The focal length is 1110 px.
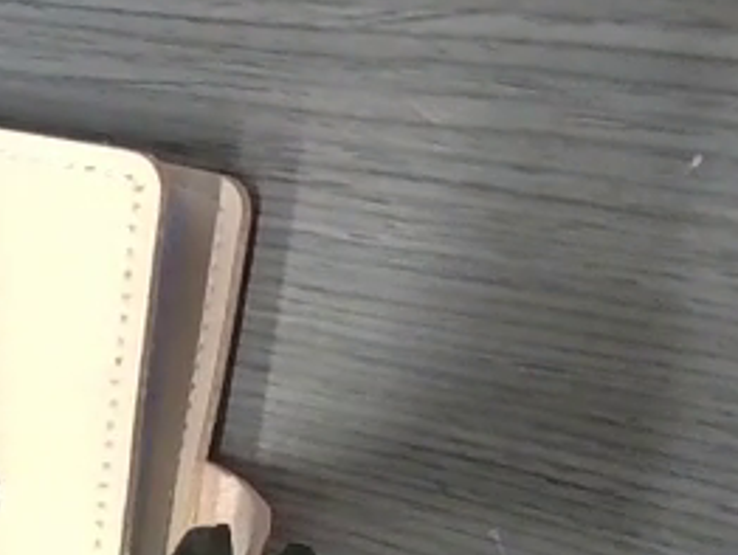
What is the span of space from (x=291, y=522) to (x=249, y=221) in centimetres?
4.5

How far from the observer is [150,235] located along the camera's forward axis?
0.148 m

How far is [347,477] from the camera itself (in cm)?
15.8

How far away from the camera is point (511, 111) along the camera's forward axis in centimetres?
14.7

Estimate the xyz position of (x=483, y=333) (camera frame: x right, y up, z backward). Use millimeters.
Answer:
(15, -8, -150)

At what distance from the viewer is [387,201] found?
153 mm

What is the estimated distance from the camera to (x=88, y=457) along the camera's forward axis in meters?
0.154

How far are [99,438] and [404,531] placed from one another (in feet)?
0.149

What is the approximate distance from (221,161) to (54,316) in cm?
3.3

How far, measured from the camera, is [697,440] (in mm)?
141

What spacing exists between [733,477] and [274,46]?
8.3 cm

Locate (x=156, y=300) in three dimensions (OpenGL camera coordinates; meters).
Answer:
(-0.029, -0.003, -0.150)

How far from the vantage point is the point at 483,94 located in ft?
0.486

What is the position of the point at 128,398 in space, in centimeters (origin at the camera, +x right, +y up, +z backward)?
(-3.4, -1.7, -15.1)

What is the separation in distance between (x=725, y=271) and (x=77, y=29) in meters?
0.098

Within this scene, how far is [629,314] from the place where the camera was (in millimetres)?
143

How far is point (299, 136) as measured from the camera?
15.7 centimetres

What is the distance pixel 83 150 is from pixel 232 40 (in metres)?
0.026
